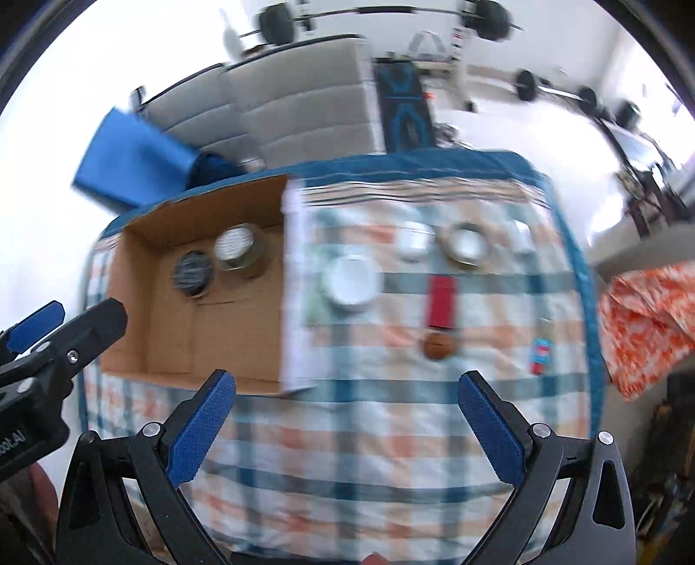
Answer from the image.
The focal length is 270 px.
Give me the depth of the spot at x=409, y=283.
It's about 13.5 in away.
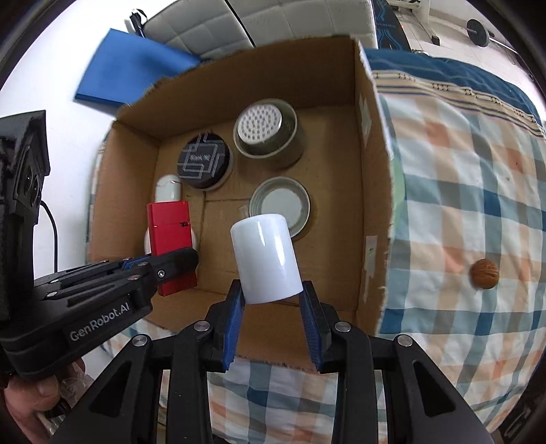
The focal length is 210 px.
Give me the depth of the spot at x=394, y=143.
It's about 7.4 in away.
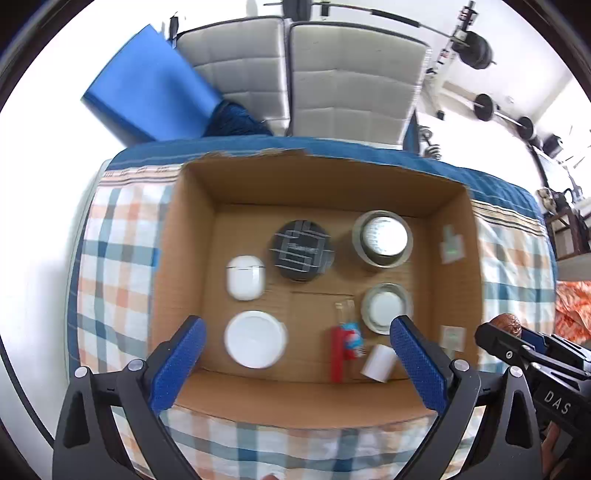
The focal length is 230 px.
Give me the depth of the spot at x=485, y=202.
It's about 11.9 in away.
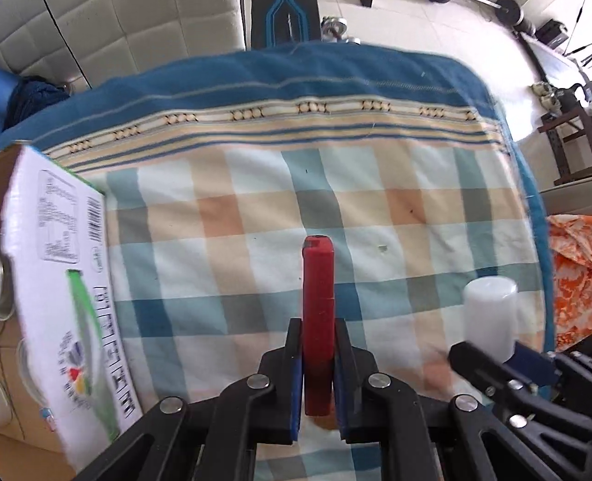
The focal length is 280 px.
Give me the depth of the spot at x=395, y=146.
It's about 8.1 in away.
